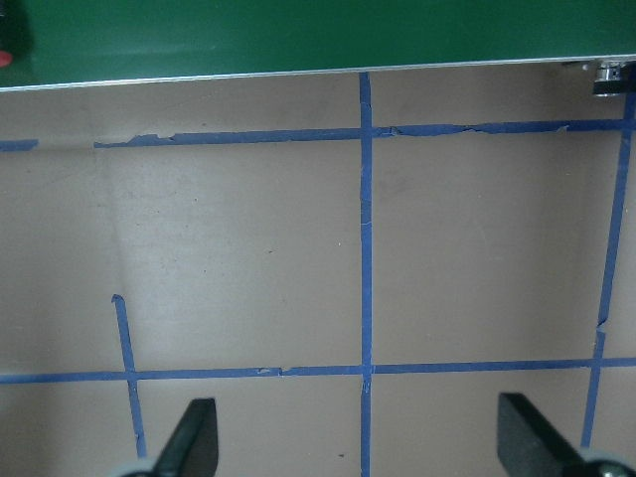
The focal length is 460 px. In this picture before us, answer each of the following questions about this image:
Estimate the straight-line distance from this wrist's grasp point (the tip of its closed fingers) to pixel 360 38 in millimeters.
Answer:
267

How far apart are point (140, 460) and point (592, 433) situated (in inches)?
19.46

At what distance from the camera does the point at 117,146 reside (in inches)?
16.67

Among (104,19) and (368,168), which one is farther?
(368,168)

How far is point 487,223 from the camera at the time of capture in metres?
0.440

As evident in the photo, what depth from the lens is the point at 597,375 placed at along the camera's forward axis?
0.480 metres

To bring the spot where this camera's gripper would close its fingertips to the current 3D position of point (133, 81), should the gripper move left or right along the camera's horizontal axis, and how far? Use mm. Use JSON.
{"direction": "left", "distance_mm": 150}

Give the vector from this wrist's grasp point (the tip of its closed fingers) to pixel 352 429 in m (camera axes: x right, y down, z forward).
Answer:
(0.023, 0.148, 0.337)

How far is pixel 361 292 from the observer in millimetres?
458

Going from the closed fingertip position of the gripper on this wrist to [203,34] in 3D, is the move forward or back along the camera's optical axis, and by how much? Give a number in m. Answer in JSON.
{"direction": "forward", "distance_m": 0.174}

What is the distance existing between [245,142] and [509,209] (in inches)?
10.00

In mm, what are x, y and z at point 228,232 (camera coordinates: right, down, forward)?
(-88, -6, 443)

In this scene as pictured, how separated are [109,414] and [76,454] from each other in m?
0.067

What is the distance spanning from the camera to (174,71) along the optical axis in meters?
0.339

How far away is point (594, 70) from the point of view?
406 millimetres

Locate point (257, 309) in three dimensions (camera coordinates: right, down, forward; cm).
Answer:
(-6.2, 7.1, 46.3)

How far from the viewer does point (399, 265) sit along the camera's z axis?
451mm

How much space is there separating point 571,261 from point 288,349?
29.3 cm

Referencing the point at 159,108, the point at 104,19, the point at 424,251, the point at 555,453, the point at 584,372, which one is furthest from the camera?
the point at 584,372

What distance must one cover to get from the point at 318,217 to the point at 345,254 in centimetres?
4.6

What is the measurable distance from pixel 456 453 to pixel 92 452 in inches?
15.69

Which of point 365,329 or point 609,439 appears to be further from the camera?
point 609,439

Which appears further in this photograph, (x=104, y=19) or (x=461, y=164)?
(x=461, y=164)

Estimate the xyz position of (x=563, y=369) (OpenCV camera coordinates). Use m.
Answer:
(0.253, 0.136, 0.478)

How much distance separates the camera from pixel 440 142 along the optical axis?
16.61 inches

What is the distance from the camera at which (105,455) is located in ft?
1.663

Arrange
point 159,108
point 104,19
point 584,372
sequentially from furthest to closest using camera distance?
1. point 584,372
2. point 159,108
3. point 104,19
